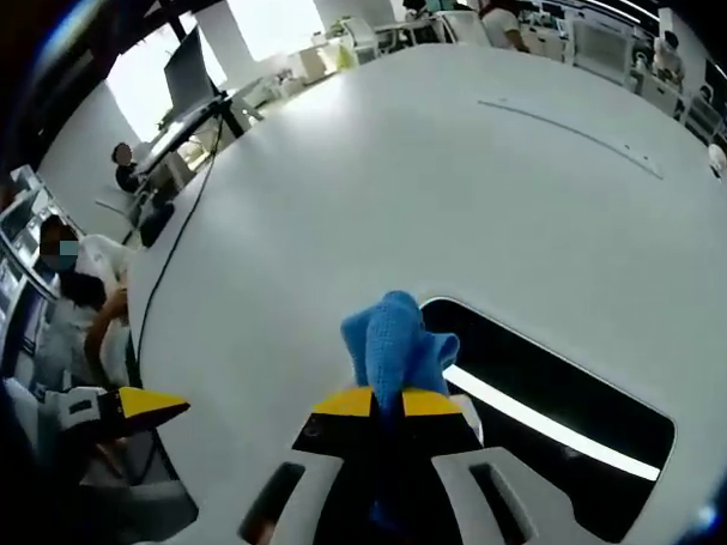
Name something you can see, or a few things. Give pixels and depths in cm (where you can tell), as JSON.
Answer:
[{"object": "black cable", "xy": [174, 252]}, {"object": "large white round table", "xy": [335, 186], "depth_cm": 24.5}]

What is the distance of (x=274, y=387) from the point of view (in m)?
0.153

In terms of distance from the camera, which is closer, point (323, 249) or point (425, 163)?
point (323, 249)

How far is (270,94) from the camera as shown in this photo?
362.3cm

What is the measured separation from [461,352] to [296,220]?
0.184 m

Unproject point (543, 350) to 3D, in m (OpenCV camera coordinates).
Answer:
(0.102, 0.044, 0.112)

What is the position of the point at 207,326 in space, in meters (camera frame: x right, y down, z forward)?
(-0.146, 0.050, 0.200)

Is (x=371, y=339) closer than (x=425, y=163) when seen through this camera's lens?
Yes

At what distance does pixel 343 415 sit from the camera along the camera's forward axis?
3.12 inches

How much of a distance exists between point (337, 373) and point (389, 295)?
63mm

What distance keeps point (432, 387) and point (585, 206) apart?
20.1cm

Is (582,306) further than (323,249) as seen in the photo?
No

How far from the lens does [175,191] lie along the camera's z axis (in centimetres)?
139.6

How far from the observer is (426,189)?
206 mm

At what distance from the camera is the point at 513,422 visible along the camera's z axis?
0.324ft

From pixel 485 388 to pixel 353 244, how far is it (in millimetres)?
138

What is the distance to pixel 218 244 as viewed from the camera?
0.849 feet

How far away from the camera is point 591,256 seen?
0.130 m
